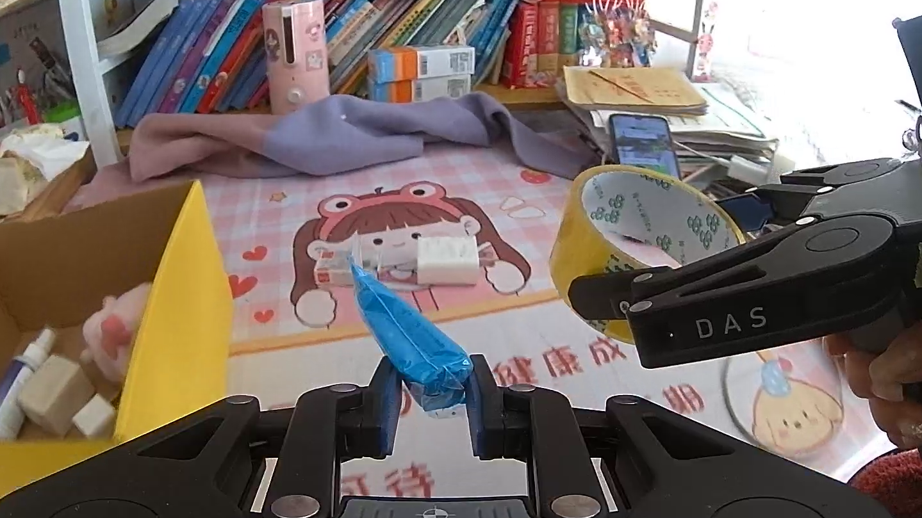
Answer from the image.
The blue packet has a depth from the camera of 12.6 cm.
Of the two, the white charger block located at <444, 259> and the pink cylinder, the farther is the pink cylinder.
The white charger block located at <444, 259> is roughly 4.9 cm across.
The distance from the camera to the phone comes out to 49.2 cm.
